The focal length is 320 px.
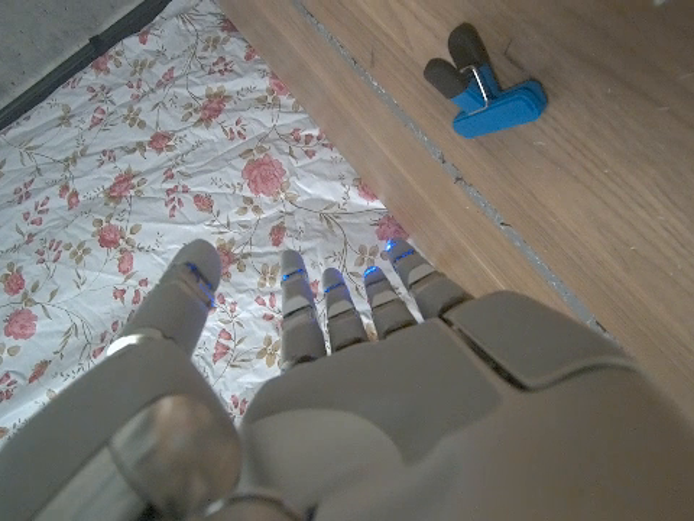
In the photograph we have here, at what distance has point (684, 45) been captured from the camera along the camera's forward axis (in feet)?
0.426

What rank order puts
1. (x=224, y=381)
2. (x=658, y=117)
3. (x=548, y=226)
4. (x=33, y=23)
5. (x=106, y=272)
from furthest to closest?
(x=33, y=23) > (x=106, y=272) > (x=224, y=381) > (x=548, y=226) > (x=658, y=117)

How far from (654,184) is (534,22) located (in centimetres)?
9.9

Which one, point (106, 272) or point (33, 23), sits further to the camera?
point (33, 23)

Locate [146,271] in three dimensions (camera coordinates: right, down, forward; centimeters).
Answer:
(-39.1, 2.0, 62.1)

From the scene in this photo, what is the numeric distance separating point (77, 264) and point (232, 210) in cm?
32.0

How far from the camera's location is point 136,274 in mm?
620

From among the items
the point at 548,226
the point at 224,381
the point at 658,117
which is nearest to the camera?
the point at 658,117

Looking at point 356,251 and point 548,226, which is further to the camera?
point 356,251

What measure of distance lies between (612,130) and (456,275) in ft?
1.133

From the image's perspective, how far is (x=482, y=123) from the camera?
229mm

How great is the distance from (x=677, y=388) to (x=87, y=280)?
0.842 metres

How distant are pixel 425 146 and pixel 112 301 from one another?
63.1cm

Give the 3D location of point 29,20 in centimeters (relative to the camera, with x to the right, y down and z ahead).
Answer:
(-69.0, -47.7, 69.8)

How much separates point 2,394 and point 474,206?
0.863 m

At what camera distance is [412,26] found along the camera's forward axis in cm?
24.7

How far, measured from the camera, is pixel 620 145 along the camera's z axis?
0.568 ft

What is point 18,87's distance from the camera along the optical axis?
0.748 m

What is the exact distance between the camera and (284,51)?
21.20 inches

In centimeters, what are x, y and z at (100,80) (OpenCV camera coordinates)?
(-57.0, -38.2, 74.2)

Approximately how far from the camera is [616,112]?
16.5 cm

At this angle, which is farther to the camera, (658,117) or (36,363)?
(36,363)

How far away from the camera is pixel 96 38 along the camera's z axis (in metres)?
0.767
